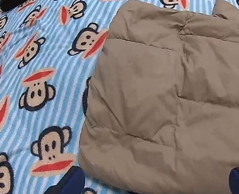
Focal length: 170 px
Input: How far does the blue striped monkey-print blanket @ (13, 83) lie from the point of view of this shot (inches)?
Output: 11.7 in.
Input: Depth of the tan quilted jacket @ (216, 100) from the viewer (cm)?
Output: 17.0 cm.
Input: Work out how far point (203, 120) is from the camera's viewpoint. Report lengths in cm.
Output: 17.1 cm.
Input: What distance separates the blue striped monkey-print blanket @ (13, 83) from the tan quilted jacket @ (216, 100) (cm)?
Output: 34.4 cm.
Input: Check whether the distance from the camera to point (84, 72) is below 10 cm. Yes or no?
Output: No.
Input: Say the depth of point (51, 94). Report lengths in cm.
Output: 27.3 cm.
